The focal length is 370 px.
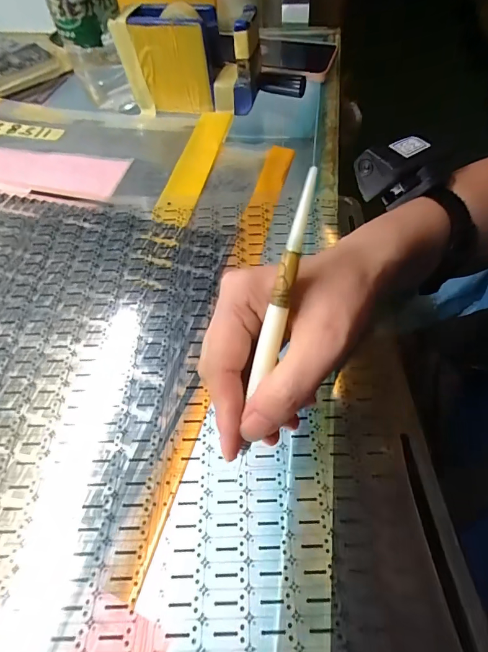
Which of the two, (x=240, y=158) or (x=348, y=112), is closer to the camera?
(x=240, y=158)

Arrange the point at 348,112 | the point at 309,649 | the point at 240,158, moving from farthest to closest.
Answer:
the point at 348,112, the point at 240,158, the point at 309,649

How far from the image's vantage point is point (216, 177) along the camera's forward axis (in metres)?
0.32

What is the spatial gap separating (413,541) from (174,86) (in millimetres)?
423

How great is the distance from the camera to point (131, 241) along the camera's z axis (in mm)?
282

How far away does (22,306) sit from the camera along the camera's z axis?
0.837 ft

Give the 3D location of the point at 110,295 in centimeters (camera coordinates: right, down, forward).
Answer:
(-9.3, -2.2, 25.6)

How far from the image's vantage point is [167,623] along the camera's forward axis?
0.16 meters

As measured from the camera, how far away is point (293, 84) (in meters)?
0.38

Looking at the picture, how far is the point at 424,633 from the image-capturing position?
0.15 m

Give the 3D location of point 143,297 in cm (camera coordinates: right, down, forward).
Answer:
(-6.9, -2.0, 25.4)

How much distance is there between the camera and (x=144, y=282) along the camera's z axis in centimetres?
26.1

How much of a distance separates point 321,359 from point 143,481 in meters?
0.12

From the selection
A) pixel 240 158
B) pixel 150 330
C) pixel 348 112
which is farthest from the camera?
pixel 348 112

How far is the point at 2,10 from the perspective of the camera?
1.772ft

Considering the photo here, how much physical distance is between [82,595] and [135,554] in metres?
0.03

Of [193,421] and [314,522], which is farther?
[193,421]

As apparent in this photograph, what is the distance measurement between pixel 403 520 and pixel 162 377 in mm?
148

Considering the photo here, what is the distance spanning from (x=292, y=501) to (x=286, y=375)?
0.07m

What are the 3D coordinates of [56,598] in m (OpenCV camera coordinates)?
(-0.083, 0.120, 0.168)

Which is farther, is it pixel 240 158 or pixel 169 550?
pixel 240 158

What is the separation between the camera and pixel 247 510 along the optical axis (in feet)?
0.61

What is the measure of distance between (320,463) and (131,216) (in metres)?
0.23
